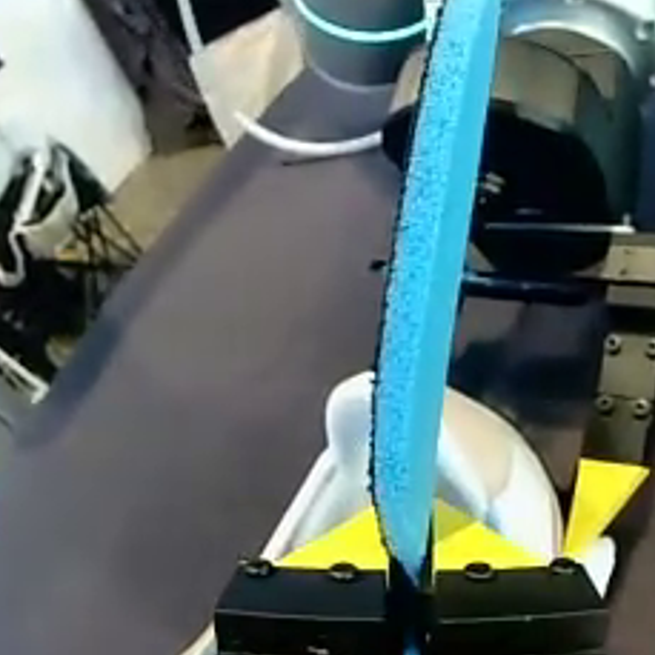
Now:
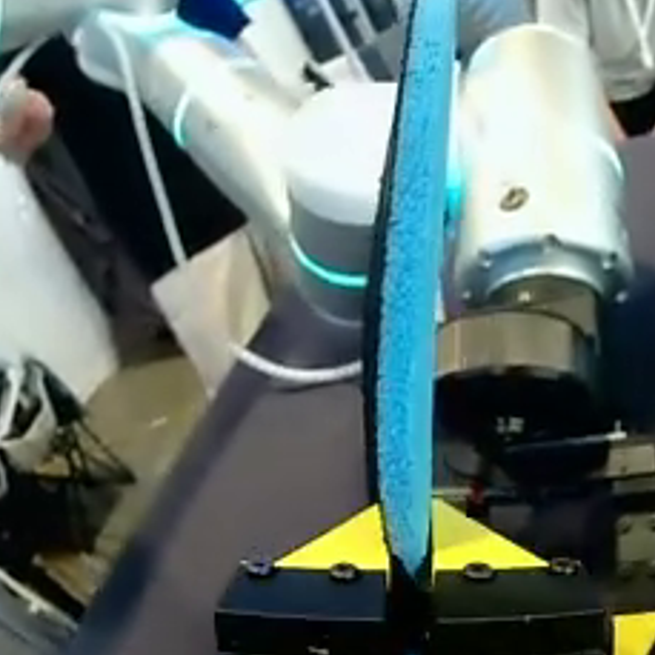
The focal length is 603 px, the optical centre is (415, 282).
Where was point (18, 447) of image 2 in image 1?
[37, 232]
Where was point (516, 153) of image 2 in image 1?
out of view
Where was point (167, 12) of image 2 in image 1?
out of view
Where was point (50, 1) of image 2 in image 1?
out of view
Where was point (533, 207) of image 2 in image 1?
out of view
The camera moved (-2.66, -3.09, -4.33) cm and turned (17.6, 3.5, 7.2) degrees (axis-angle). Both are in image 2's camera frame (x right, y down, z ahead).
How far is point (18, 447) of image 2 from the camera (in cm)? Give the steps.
Same point in image 1: (37, 232)
Lens distortion: too large to triangulate
Depth ~ 162.7 cm
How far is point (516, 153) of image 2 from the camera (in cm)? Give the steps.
Same point in image 1: out of view, so can't triangulate
Depth ~ 31.6 cm
